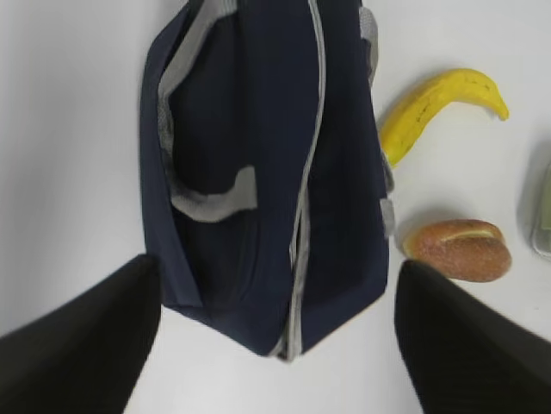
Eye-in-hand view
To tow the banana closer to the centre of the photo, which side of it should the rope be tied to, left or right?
left
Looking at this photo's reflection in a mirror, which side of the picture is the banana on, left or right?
left
